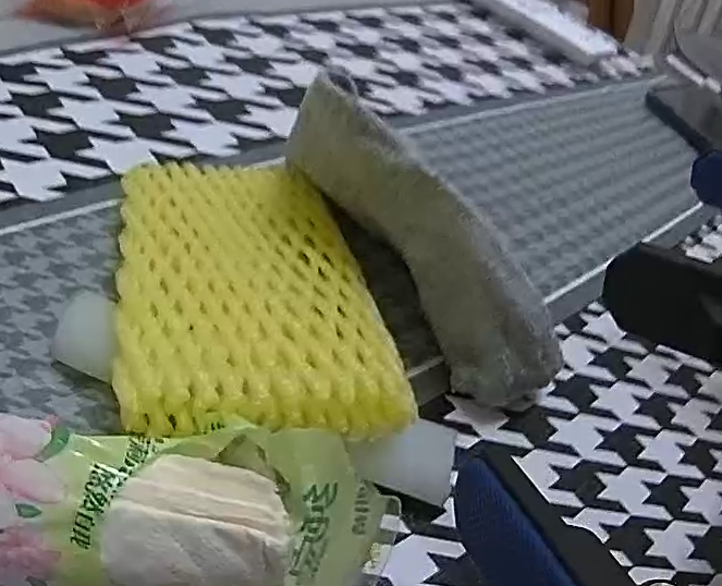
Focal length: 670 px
Operator: In this picture, how far from the camera is point (494, 394), in centimeters? Tell me briefly.
Robot: Roughly 18.5 cm from the viewpoint.
Operator: In this picture, how far from the camera is point (60, 476), in centimeters? Tell me briefly.
Robot: Roughly 10.3 cm from the viewpoint.
Operator: In this picture, how far from the camera is point (293, 71), in centimeters? Tell me briefly.
Robot: Roughly 31.3 cm from the viewpoint.
Operator: In this picture, how far from the camera is point (340, 464), in centimeters? Tell me briefly.
Robot: Roughly 12.2 cm from the viewpoint.
Operator: In this picture, how far from the camera is point (545, 255), in centimeters? Tell me briefly.
Robot: Roughly 25.4 cm from the viewpoint.
